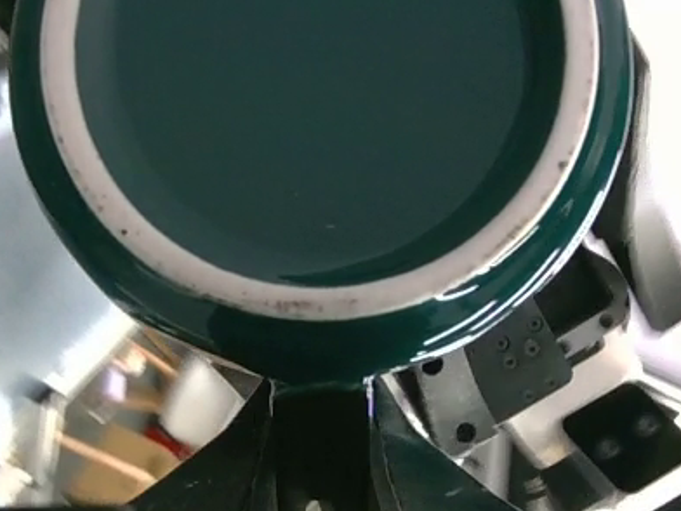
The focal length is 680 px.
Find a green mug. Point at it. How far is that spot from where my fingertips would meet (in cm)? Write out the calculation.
Where the fingertips would meet: pixel (324, 387), depth ~ 14.9 cm
Green mug: pixel (323, 112), depth ~ 9.0 cm
Forward = object depth - fingertip depth = 9.0 - 14.9 = -5.9 cm
Right of the fingertips ~ 0.0 cm
Down from the fingertips ~ -4.4 cm
Straight-line distance = sqrt(forward**2 + right**2 + down**2) = sqrt((-5.9)**2 + 0.0**2 + (-4.4)**2) = 7.4 cm
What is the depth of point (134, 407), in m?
3.957
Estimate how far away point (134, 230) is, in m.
0.083
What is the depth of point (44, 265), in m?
0.711
